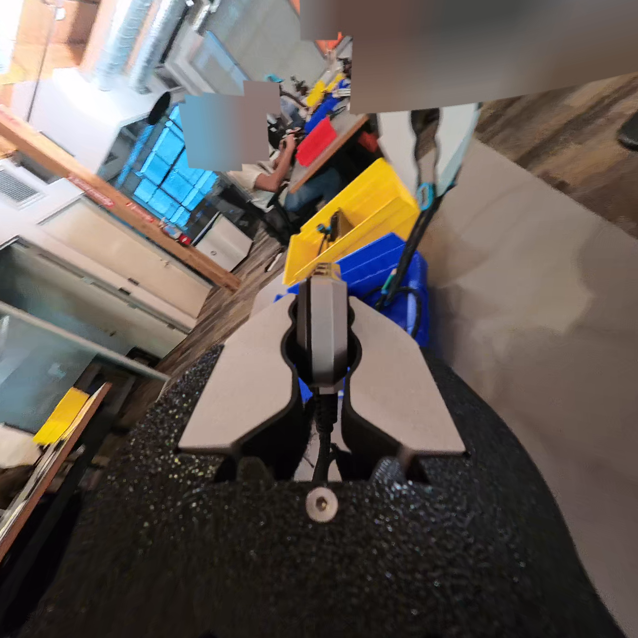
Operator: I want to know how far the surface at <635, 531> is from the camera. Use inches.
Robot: roughly 7.0 inches
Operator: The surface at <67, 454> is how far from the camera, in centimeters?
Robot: roughly 120.7 centimeters
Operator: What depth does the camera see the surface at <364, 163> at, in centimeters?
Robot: roughly 211.5 centimeters
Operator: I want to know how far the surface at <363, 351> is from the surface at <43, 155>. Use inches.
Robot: roughly 167.5 inches
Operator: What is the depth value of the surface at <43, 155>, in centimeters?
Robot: roughly 275.8 centimeters
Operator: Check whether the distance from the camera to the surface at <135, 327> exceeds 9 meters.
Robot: no
